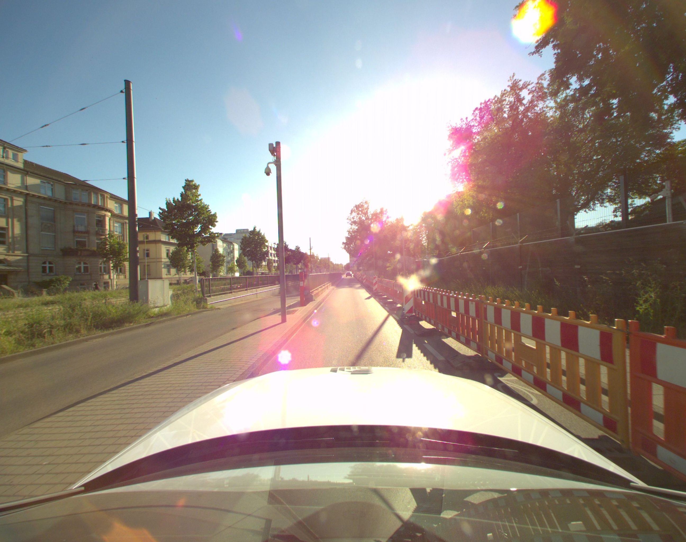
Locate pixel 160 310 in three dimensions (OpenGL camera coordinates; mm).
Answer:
(-7407, -1608, -10134)

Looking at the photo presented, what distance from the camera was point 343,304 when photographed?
12.4 m

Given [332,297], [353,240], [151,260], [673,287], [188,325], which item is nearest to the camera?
[673,287]

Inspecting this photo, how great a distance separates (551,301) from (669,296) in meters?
2.73

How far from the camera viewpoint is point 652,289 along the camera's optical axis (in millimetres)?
4608

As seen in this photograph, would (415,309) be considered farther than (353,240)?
No

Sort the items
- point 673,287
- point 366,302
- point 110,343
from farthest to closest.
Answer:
point 366,302 → point 110,343 → point 673,287

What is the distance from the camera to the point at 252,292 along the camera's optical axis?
62.0 feet

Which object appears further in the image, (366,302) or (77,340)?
(366,302)

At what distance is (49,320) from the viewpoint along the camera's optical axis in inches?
265

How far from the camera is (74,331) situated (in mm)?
6808

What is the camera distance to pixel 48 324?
22.7 ft

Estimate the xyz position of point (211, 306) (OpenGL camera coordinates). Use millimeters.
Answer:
(-6723, -1815, -12654)

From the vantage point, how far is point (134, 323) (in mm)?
8283

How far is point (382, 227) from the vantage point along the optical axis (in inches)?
2676

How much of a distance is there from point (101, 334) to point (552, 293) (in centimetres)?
1288

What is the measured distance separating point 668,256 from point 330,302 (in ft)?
36.3

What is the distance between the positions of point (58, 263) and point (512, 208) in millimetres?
61572

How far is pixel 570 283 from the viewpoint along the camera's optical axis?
24.4 ft

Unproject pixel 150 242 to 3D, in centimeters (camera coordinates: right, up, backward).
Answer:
(-4379, 592, -5709)

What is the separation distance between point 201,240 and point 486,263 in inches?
593

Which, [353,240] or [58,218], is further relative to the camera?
[353,240]

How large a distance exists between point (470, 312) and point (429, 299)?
2.15 meters
